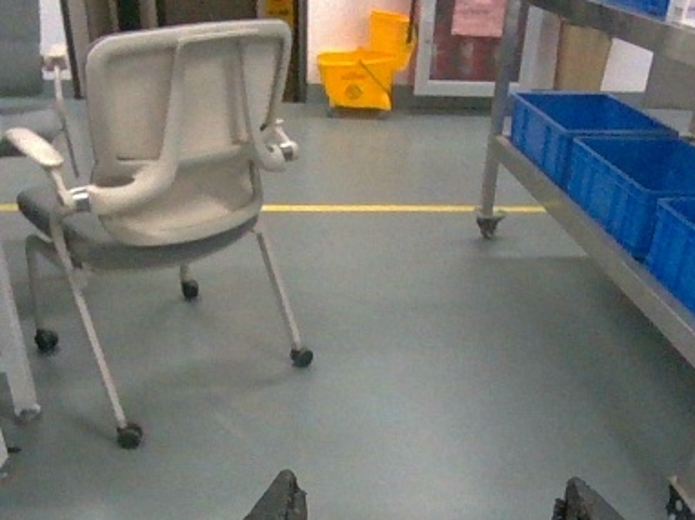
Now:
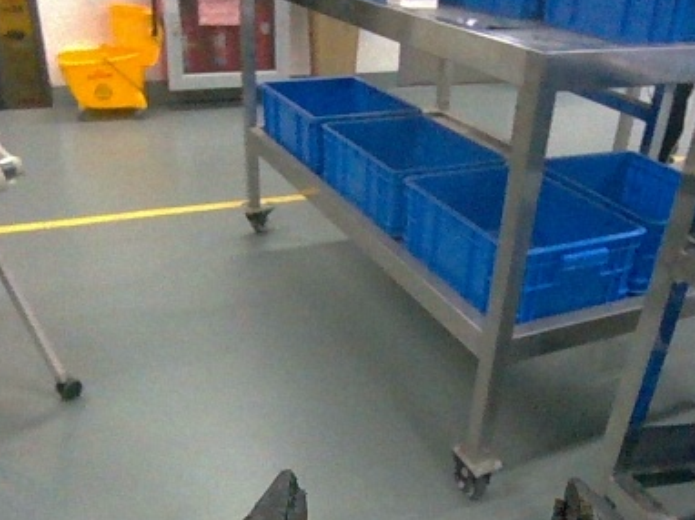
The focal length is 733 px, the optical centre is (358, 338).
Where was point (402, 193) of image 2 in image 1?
[653, 214]
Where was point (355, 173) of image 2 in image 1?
[603, 189]
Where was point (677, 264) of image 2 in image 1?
out of view
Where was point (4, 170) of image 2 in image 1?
[284, 152]
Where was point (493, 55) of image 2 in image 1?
out of view
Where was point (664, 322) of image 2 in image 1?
out of view
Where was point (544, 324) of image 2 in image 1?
out of view
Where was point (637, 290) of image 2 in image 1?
out of view
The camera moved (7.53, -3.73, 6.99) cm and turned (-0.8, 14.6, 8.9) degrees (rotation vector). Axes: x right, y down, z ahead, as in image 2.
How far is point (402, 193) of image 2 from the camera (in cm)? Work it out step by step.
Match in image 1: (653, 214)
Lens distortion: small
With the camera's turn undone = (653, 214) rotated by (0.8, -14.6, -8.9) degrees = (432, 184)
Shift in x = 432 - 402 = 30 px
Pixels from centre = 432 - 358 = 74 px
Depth = (focal length · move right - pixels from centre · move ahead) / shift = (733 · 7.53 - 74 · 6.99) / 30 = (5519.49 - 517.26) / 30 = 5002.23 / 30 = 166.7 cm
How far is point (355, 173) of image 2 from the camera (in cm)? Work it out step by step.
Match in image 1: (603, 189)
Lens distortion: small
With the camera's turn undone = (603, 189) rotated by (0.8, -14.6, -8.9) degrees = (384, 165)
Shift in x = 384 - 355 = 29 px
Pixels from centre = 384 - 358 = 26 px
Depth = (focal length · move right - pixels from centre · move ahead) / shift = (733 · 7.53 - 26 · 6.99) / 29 = (5519.49 - 181.74) / 29 = 5337.75 / 29 = 184.1 cm
